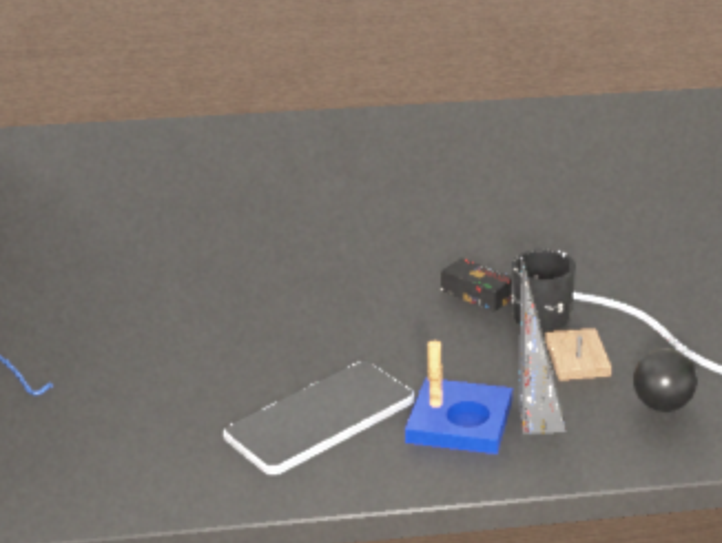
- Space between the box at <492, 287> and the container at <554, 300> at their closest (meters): 0.01
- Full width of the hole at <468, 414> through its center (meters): 0.04
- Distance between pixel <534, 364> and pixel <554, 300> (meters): 0.17
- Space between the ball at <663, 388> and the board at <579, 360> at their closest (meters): 0.04
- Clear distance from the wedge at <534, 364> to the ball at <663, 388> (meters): 0.07
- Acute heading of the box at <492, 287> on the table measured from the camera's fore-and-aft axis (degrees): 47
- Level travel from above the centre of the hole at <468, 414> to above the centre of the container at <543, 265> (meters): 0.20
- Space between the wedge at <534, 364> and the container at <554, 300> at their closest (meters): 0.11
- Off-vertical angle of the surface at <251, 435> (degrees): 89
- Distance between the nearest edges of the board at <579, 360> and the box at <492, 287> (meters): 0.07
